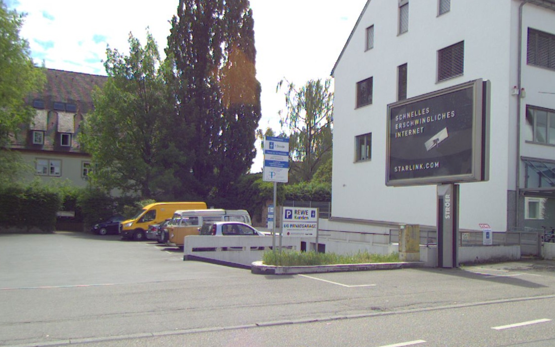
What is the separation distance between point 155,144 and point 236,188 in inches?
319

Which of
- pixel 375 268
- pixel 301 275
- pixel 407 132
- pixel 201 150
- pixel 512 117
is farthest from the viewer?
pixel 201 150

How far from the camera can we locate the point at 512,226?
20.0 meters

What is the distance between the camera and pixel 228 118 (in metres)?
44.6

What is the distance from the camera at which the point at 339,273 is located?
39.9ft

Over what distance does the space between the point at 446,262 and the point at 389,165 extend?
3921mm

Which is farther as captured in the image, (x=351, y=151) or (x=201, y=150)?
(x=201, y=150)

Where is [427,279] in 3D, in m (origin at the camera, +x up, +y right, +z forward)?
(-2.43, 3.58, 11.52)

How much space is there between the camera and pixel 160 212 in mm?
31612

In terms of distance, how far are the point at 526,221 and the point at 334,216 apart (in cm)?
1206

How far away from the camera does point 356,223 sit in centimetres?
2909

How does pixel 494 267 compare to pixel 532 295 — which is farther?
pixel 494 267

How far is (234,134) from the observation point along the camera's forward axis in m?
44.5

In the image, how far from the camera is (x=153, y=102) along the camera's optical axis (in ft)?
129

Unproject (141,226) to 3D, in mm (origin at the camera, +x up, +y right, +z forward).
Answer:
(-3342, -8890, 31022)

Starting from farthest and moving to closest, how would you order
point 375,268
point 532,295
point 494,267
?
1. point 494,267
2. point 375,268
3. point 532,295

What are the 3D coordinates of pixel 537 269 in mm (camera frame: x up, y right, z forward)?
(-2649, 7436, 13978)

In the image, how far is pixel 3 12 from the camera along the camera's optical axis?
1.93m

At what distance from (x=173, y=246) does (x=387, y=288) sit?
48.4 feet

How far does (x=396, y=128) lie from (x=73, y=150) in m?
48.1

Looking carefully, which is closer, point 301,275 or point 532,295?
point 532,295

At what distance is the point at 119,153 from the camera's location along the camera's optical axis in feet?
128

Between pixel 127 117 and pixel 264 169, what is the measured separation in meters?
32.4
